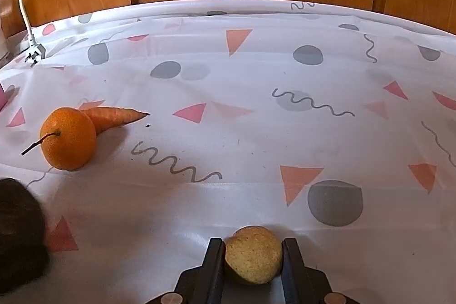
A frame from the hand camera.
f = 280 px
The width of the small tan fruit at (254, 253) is 0.9 inches.
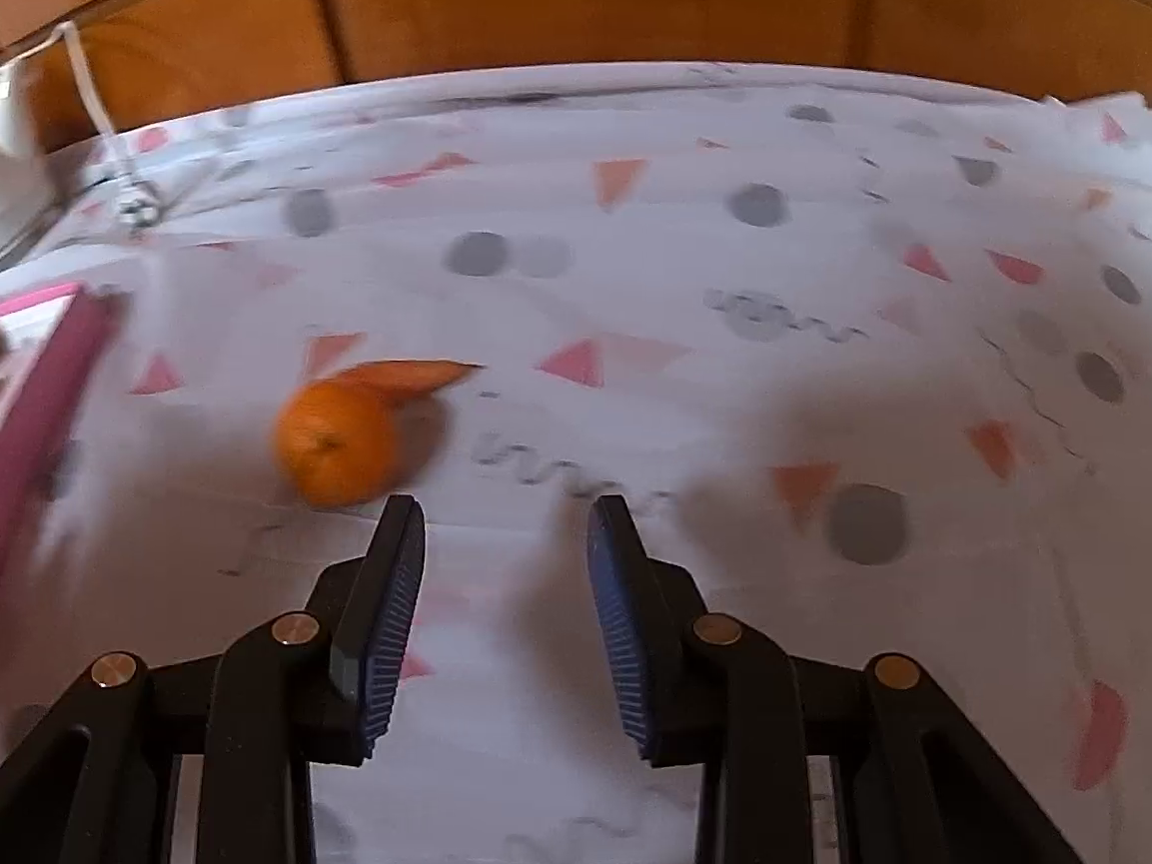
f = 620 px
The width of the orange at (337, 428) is 1.5 inches.
